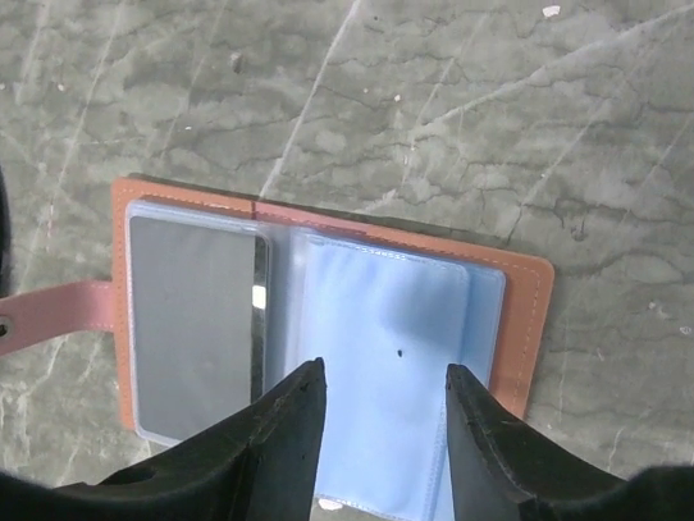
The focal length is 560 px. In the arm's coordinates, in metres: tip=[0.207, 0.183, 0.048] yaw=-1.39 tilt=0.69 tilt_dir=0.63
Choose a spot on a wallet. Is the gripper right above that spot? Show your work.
Wallet: pixel (256, 287)
Spot straight below the gripper: (422, 336)
Gap right in the image ≈ -0.057 m
Gap up in the image ≈ 0.014 m
Image right, in the arm's axes = (cos(yaw), sin(yaw)) = (cos(-1.39), sin(-1.39)) = (0.180, -0.984)
Image up, in the arm's axes = (-sin(yaw), cos(yaw)) = (0.984, 0.180)
Move = gap right × image right + gap up × image up = -0.057 × (0.180, -0.984) + 0.014 × (0.984, 0.180) = (0.004, 0.059) m
New position = tip + move = (0.207, 0.183) + (0.004, 0.059) = (0.211, 0.242) m
Distance to move = √(0.004² + 0.059²) = 0.059 m
Lined up (within 0.02 m)? 0.059 ≥ 0.02, so no
